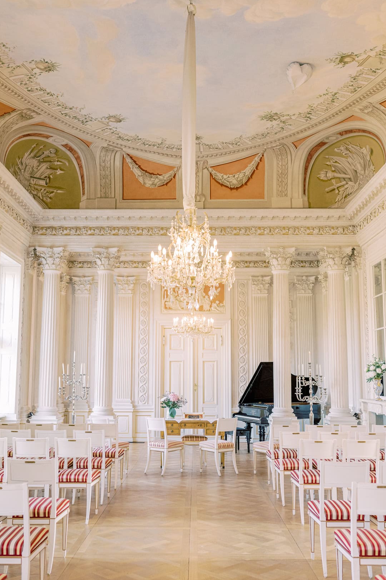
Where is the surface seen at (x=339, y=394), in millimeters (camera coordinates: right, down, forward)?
(3089, 2206, 11519)

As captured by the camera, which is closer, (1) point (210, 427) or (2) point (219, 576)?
(2) point (219, 576)

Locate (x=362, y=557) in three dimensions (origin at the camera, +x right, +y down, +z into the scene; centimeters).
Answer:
(118, 186, 380)

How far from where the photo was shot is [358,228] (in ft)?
38.2

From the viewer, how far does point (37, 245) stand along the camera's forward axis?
1192 centimetres

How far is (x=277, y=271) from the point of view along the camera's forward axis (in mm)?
11979

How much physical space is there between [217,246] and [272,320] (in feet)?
12.4

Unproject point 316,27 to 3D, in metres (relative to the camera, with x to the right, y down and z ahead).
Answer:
(1.61, -3.42, 7.10)

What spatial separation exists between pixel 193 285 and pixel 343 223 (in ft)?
18.4

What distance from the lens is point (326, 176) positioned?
12031 millimetres

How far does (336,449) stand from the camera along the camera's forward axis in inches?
297

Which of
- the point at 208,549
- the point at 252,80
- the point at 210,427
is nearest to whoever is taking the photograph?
the point at 208,549

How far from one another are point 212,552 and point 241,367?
9423 mm

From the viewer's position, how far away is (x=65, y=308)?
14.7m

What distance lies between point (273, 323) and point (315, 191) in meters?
3.10

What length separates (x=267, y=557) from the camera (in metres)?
5.00

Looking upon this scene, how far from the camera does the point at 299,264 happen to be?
14.4 m

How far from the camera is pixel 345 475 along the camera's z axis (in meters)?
4.80

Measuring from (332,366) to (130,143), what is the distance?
20.8 ft

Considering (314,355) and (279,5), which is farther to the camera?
(314,355)

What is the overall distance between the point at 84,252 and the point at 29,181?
1.95m

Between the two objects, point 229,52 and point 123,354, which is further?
point 123,354

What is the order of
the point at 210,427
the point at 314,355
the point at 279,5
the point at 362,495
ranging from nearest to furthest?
1. the point at 362,495
2. the point at 279,5
3. the point at 210,427
4. the point at 314,355
